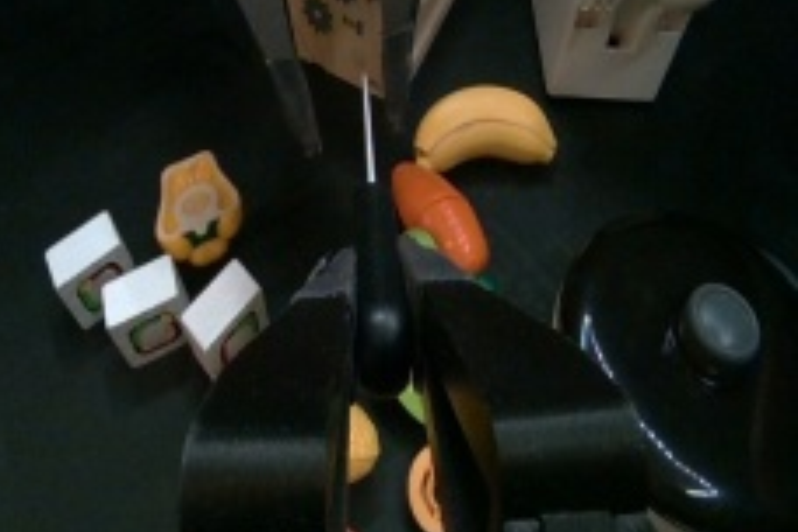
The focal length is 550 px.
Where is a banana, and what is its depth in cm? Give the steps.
Position in the image: (477, 120)
Edges: (416, 130), (549, 121)
Apparent size = √((549 − 416)² + (130 − 121)²) = 133 px
Real size ≈ 8.1 cm
Distance = focal length × real size ÷ apparent size = 550 × 8.1 ÷ 133 = 33.5 cm
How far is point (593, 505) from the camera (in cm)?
7.1
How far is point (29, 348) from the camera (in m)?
0.31
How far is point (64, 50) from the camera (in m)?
0.43
